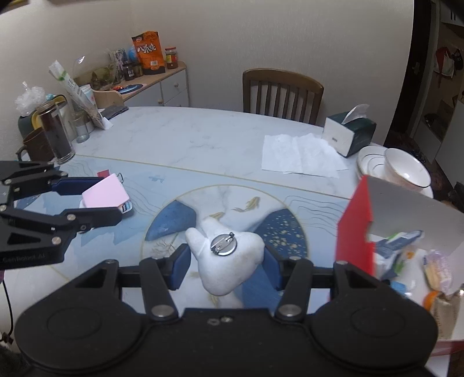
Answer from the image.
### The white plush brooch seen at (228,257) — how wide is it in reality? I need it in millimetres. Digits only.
45

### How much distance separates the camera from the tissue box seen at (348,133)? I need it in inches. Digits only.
16.8

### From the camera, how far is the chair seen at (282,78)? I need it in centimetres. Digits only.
101.0

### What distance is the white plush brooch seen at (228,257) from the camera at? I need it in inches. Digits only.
5.1

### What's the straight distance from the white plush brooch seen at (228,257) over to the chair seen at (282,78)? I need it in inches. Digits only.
45.3

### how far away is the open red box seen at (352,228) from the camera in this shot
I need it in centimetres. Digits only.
24.6

